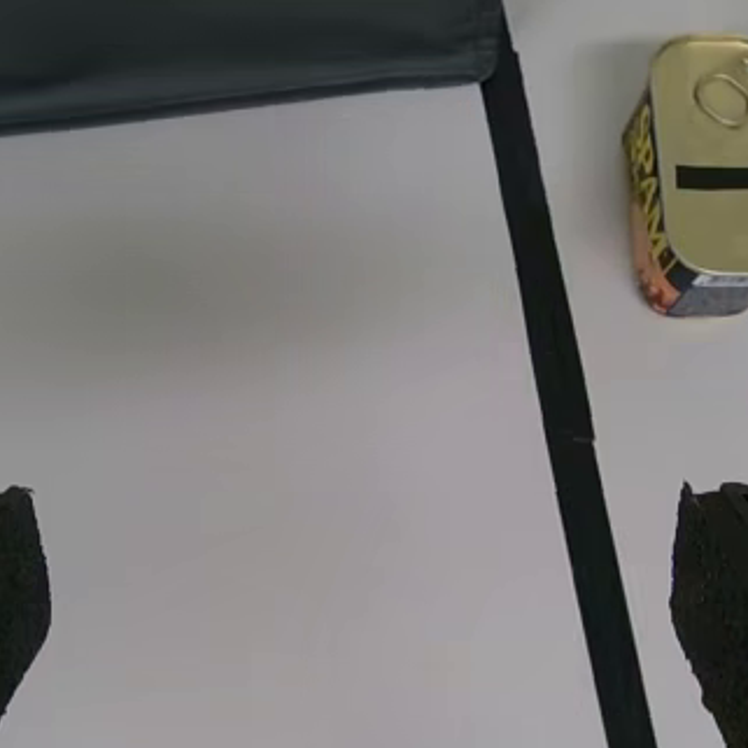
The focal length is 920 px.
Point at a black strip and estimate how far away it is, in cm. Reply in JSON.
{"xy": [525, 199], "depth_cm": 38.8}
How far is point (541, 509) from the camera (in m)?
0.36
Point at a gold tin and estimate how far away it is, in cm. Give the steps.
Location: (721, 215)
Opposite edges: (703, 37), (730, 312)
Apparent span = √((730 - 703)² + (312 - 37)²) = 276 px
Actual span ≈ 10.7 cm
Depth = focal length × actual span / apparent span = 920 × 10.7 / 276 = 35.7 cm
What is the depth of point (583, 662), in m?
0.34
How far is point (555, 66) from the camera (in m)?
0.40
